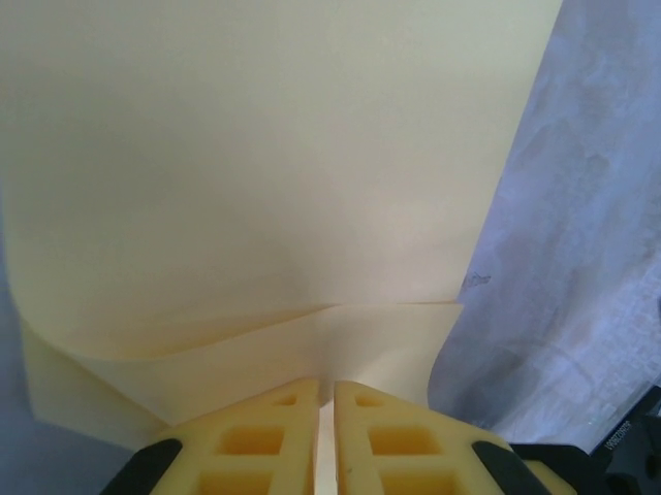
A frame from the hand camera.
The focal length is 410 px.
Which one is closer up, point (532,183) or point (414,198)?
Point (414,198)
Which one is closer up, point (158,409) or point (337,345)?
Point (158,409)
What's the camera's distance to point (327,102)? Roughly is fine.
0.07 m
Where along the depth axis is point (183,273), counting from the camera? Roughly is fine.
0.06 m
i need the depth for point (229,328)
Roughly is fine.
0.07 m
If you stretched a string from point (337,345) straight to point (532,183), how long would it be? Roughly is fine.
0.08 m
